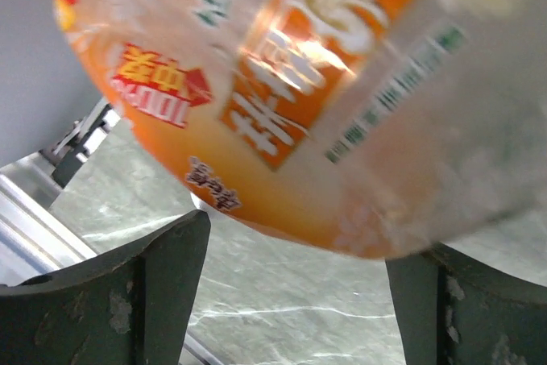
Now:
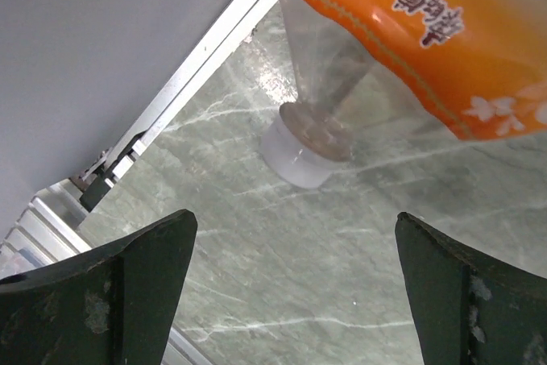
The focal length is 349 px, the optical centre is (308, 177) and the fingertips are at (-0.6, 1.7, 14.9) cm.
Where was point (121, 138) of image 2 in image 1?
[93, 108]
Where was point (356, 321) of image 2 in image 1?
[357, 311]
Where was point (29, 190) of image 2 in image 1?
out of view
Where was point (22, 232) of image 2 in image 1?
out of view
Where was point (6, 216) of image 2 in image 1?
out of view
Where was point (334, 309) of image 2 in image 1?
[333, 299]
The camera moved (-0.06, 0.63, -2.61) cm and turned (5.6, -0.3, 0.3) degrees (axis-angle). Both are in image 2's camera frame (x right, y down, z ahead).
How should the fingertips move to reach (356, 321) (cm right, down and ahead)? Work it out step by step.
Match in image 1: (357, 311)
Lens distortion: small
With the camera's turn undone = (357, 311) rotated by (-5.6, 0.3, -0.3) degrees = (362, 352)
Parallax in y = 352 − 321 = 31 px
Pixels from centre = 352 − 177 = 175 px
Depth = (focal length × move down − pixels from centre × move ahead) ÷ parallax = (349 × 0.63 − 175 × (-2.61)) ÷ 31 = (219.87 − (-456.75)) ÷ 31 = 676.62 ÷ 31 = 21.8 cm
Right of the camera = (x − centre x) × depth ÷ focal length = (356 − 308) × 21.8 ÷ 349 = 3.0 cm
Down from the camera = (y − centre y) × depth ÷ focal length = (321 − 177) × 21.8 ÷ 349 = 9.0 cm
From the fingertips = (right, down, depth) − fingertips = (3.0, 9.0, 21.8) − (-0.6, 1.7, 14.9) = (3.6, 7.3, 6.9) cm
Would closing now pinch that exact spot? no
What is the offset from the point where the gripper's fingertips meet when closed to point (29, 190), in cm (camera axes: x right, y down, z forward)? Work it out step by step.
Match in image 1: out of view, so can't triangulate
Depth by eye ≈ 23.1 cm
Right of the camera ≈ -18.8 cm
Down from the camera ≈ 0.9 cm
From the fingertips = (right, down, depth) − fingertips = (-18.8, 0.9, 23.1) − (-0.6, 1.7, 14.9) = (-18.2, -0.8, 8.2) cm
Would closing now pinch that exact spot? no
